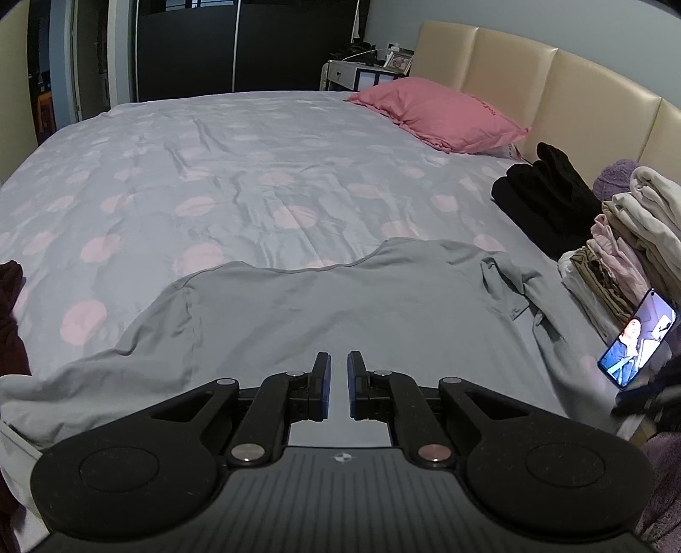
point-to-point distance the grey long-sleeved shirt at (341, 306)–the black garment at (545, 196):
0.513 metres
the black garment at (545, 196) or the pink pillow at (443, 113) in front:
the black garment
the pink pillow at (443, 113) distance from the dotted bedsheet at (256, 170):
0.765 metres
